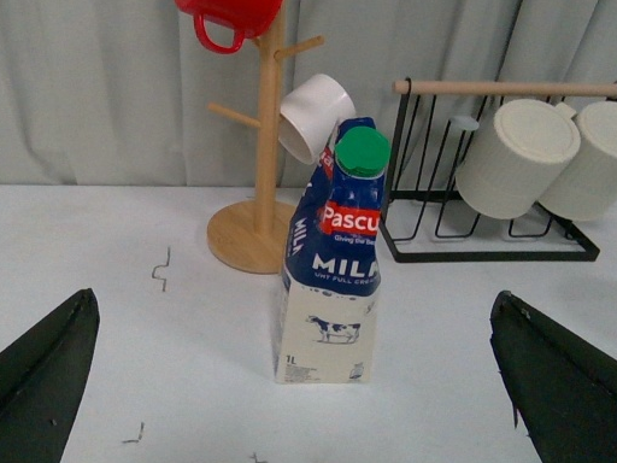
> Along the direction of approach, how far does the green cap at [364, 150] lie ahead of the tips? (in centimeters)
18.3
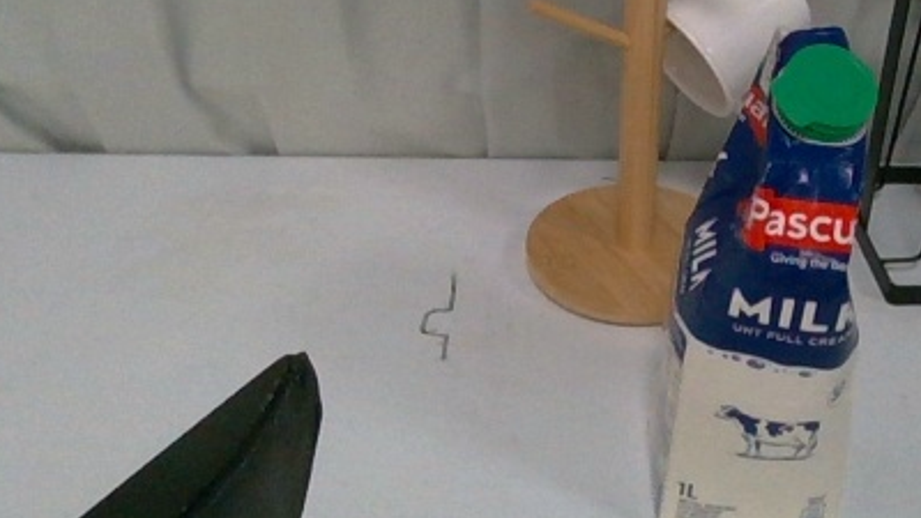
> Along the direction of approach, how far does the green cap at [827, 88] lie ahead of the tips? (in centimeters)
18.3
